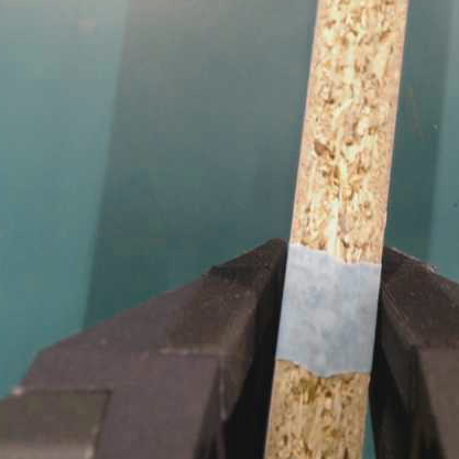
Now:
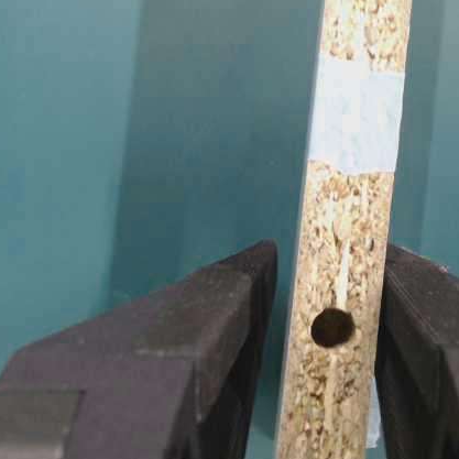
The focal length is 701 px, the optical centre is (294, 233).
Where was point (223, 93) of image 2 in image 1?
[196, 254]
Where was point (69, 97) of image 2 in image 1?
[32, 259]
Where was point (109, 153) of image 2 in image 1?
[72, 319]
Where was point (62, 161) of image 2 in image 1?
[21, 328]
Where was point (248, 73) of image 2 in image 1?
[222, 233]
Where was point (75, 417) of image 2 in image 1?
on the gripper
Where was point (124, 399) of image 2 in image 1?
on the gripper
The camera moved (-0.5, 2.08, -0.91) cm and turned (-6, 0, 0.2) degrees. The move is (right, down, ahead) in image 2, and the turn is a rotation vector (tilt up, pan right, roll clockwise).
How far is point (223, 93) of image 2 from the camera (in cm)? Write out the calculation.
Match in image 1: (196, 254)
Lens distortion: small
Corrected for the turn = (196, 254) rotated by (6, 0, -0.2) degrees = (196, 181)
Disparity in y = 181 − 93 = 88 px
Pixels from centre = 181 − 233 = -52 px
Depth = (focal length × move down − pixels from centre × move ahead) ÷ disparity = (701 × 2.08 − (-52) × (-0.91)) ÷ 88 = (1458.08 − 47.32) ÷ 88 = 1410.76 ÷ 88 = 16.0 cm
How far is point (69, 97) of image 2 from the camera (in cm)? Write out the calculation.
Match in image 1: (32, 259)
Lens distortion: small
Corrected for the turn = (32, 259) rotated by (6, 0, -0.2) degrees = (32, 186)
Disparity in y = 186 − 97 = 89 px
Pixels from centre = 186 − 233 = -47 px
Depth = (focal length × move down − pixels from centre × move ahead) ÷ disparity = (701 × 2.08 − (-47) × (-0.91)) ÷ 89 = (1458.08 − 42.77) ÷ 89 = 1415.31 ÷ 89 = 15.9 cm
